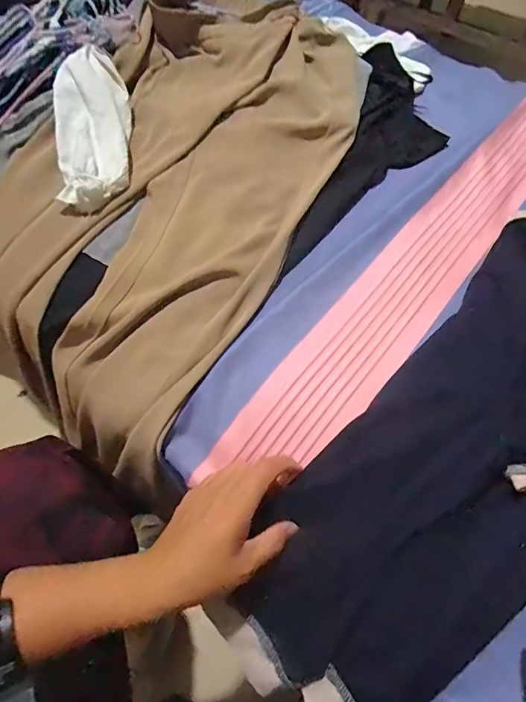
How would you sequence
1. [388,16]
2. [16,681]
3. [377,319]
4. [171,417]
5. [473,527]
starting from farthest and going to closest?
1. [388,16]
2. [377,319]
3. [171,417]
4. [473,527]
5. [16,681]

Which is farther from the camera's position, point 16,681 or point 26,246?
point 26,246

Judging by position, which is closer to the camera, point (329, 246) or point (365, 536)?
point (365, 536)

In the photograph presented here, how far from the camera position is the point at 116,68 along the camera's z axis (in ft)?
2.061

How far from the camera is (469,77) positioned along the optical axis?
0.806 metres

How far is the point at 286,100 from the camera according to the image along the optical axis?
2.017 feet

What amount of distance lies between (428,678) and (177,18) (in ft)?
3.076

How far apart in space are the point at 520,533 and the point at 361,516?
12.8 centimetres

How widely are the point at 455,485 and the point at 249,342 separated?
0.773 ft

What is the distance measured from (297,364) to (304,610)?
0.225 meters

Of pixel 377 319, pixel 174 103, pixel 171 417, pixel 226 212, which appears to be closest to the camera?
pixel 171 417

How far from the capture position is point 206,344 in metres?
0.438

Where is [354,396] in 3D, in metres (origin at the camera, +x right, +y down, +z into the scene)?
(0.090, 0.045, 0.418)

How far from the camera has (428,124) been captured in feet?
2.091

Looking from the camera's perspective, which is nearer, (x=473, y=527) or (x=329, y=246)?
(x=473, y=527)

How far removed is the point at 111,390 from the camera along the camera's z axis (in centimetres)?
44.7

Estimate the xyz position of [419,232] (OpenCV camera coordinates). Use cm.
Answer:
(19.9, -15.0, 53.6)

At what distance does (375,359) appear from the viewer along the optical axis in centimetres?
44.0

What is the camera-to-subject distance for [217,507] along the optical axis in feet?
1.127

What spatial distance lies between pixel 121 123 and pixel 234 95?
170mm

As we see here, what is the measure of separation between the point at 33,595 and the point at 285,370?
28.1 centimetres

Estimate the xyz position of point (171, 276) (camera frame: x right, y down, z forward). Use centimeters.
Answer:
(-10.3, -8.4, 47.5)

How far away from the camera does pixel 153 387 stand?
0.430 m
